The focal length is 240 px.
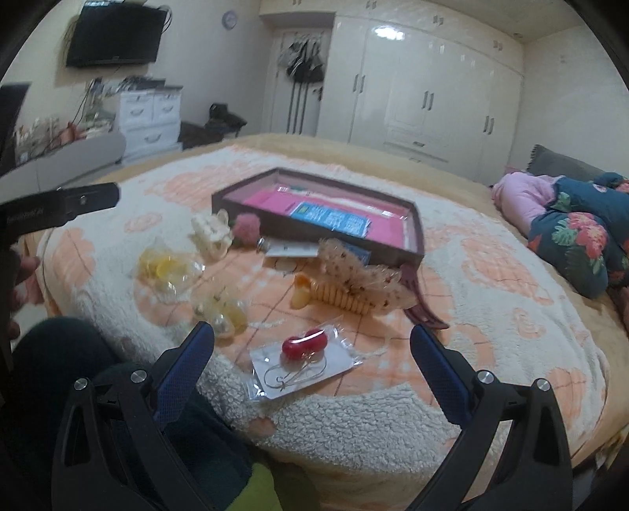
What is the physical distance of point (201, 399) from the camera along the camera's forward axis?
0.458ft

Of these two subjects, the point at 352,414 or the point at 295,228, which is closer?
the point at 352,414

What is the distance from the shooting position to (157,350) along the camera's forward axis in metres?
0.160

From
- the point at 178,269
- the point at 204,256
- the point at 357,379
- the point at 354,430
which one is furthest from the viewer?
the point at 204,256

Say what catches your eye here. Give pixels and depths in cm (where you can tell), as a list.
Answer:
- dark red hair clip (423,310): 22.6 cm
- open box (275,224): 30.8 cm
- pink pompom (248,228): 27.4 cm
- red bead earring (305,359): 16.1 cm
- lace-bow hair comb (354,285)

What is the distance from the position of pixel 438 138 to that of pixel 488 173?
779mm

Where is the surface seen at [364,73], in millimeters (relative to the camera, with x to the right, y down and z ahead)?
(596, -2100, 2100)

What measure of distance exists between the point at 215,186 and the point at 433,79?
2837 mm

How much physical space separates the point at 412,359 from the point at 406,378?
0.020 m

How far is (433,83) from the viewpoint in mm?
1924

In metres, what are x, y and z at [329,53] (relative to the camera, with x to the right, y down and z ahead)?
(0.204, -2.389, 2.051)

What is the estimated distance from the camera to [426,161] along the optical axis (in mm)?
2430

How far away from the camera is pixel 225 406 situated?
14.0 cm

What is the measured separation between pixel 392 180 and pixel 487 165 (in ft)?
8.150

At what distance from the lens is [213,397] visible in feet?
0.464

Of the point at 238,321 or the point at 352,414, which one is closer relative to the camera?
the point at 352,414

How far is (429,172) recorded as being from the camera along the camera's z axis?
121.9 centimetres

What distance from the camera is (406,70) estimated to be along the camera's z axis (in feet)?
6.370
